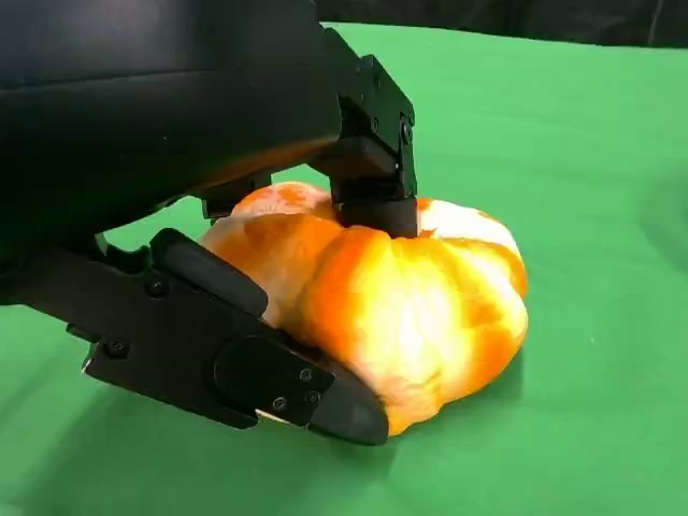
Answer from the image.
Question: Depth of the point at (1,400) from the viewer in centimeters? Round it. Use a full sentence.
Answer: Relative to the camera, the point at (1,400) sits at a depth of 14 centimetres.

Question: Is the point at (460,287) or the point at (485,109) the nearer one? Use a full sentence.
Answer: The nearer to the camera, of the point at (460,287) and the point at (485,109), is the point at (460,287).

Question: In terms of distance to the camera, which is greater: the point at (471,417) or the point at (633,213)? Use a full sentence.
Answer: Comparing the point at (633,213) and the point at (471,417), the more distant object is the point at (633,213).

Question: How far from the camera would you say the point at (550,398) is in centimeters? Round it. Use a full sentence.
Answer: The range from the camera to the point at (550,398) is 13 centimetres.

